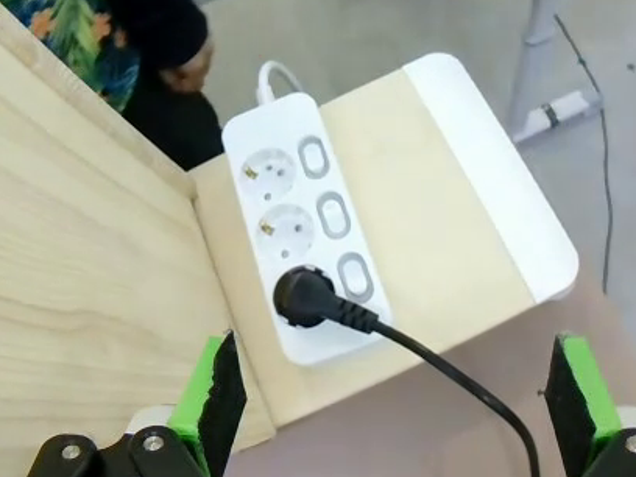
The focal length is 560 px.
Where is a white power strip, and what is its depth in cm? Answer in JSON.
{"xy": [300, 214], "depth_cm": 36.9}
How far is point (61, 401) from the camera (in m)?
0.149
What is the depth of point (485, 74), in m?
1.485
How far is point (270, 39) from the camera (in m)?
1.600
